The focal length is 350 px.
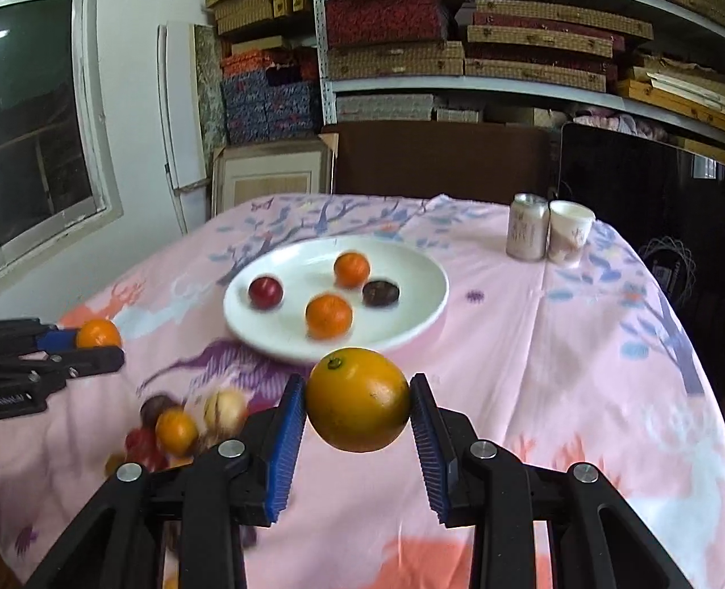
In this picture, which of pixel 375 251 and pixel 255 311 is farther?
pixel 375 251

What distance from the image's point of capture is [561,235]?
1.450 ft

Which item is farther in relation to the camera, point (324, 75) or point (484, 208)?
point (324, 75)

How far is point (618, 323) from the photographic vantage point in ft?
1.04

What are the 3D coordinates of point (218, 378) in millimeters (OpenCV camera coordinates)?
(-141, 82, 316)

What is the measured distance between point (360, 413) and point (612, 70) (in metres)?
1.46

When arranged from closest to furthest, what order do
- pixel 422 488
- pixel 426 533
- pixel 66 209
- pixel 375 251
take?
pixel 426 533 < pixel 422 488 < pixel 375 251 < pixel 66 209

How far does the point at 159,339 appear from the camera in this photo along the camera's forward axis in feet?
1.22

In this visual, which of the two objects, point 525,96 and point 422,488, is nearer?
point 422,488

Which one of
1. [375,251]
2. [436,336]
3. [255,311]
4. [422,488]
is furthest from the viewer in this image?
[375,251]

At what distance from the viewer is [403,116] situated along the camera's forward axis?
1.23m

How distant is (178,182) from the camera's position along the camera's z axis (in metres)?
1.42

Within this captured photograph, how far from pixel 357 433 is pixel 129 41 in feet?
5.57

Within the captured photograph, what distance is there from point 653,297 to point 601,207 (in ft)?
2.63

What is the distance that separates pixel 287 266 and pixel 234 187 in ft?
4.02

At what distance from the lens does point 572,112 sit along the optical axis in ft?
3.36

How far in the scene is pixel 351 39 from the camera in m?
1.02

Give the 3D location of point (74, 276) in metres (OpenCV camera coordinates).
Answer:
(-1.113, -0.069, 1.016)

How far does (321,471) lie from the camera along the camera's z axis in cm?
23.2

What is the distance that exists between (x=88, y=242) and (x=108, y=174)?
0.30 metres

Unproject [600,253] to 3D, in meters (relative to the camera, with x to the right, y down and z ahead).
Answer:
(0.388, -0.067, 0.472)

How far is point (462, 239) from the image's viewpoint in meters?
0.56

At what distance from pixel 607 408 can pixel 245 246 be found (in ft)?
1.90
